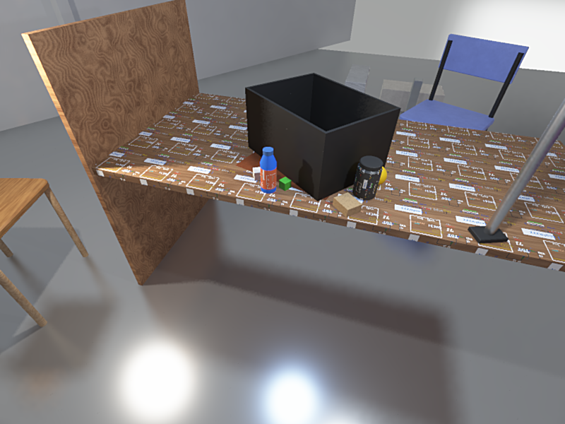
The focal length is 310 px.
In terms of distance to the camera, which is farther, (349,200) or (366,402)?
(366,402)

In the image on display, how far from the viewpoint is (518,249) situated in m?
0.793

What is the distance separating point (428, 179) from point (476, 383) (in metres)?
0.796

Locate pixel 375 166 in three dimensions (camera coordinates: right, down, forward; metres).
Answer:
(0.258, -0.127, 0.857)

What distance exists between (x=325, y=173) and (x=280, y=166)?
20.8cm

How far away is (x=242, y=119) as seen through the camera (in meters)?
1.348

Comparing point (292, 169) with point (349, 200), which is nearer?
point (349, 200)

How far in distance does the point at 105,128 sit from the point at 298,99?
2.279ft

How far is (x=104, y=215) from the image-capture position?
5.964 feet

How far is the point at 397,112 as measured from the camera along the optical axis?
0.919 meters

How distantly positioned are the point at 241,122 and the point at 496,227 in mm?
995

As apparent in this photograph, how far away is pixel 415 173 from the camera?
1.052 m

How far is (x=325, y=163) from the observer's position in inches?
33.39

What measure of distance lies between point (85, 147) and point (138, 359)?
808 mm

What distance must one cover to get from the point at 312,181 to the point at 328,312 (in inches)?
28.12

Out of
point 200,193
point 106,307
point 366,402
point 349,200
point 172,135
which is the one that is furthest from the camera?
point 106,307

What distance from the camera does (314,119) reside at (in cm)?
124.3

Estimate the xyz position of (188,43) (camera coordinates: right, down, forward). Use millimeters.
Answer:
(-434, -776, 1422)

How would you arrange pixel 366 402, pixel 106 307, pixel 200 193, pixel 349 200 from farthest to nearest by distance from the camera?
pixel 106 307, pixel 366 402, pixel 200 193, pixel 349 200

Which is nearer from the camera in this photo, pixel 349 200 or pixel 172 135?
pixel 349 200

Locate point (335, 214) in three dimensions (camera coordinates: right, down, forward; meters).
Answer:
(0.152, 0.007, 0.881)

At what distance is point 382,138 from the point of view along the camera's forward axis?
948 millimetres

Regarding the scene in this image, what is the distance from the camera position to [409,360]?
1213 mm
